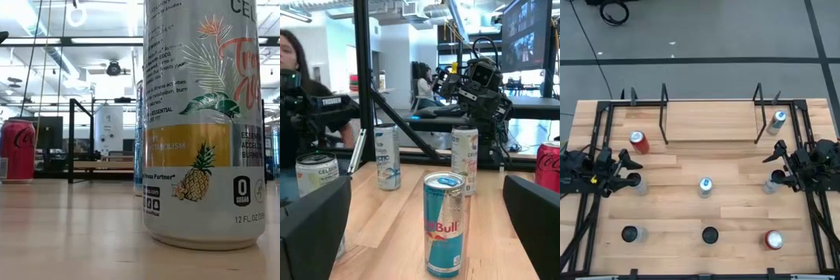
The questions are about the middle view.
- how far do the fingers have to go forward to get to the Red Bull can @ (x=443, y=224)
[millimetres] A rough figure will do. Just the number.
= 161
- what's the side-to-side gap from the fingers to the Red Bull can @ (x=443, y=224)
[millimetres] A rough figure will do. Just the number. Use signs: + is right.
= +35
